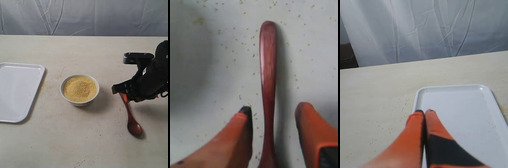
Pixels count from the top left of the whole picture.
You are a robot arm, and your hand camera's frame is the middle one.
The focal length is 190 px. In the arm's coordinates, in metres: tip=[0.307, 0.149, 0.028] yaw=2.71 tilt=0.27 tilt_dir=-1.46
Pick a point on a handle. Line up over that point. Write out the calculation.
Handle: at (267, 81)
Where the gripper would land: (281, 102)
Offset right in the picture: about -0.011 m
Offset up in the picture: about 0.020 m
Picture right, in the arm's axes = (cos(yaw), sin(yaw)) = (cos(2.71), sin(2.71)) = (-0.908, 0.418)
Picture up, in the arm's axes = (-sin(yaw), cos(yaw)) = (-0.418, -0.908)
Move = offset right * picture right + offset up * picture up = -0.011 * (-0.908, 0.418) + 0.020 * (-0.418, -0.908) = (0.002, -0.023) m
New position = tip + move = (0.307, 0.149) + (0.002, -0.023) = (0.309, 0.126) m
Distance to move = sqrt(0.002^2 + (-0.023)^2) = 0.023 m
Lined up already (within 0.02 m)? 0.023 >= 0.02, so no
